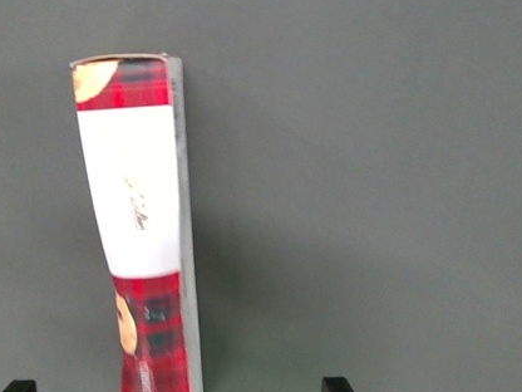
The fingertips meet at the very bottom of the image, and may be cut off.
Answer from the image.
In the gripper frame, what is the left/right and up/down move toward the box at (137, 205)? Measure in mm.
left 19 mm and up 52 mm
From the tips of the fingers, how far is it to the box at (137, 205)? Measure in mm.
78 mm
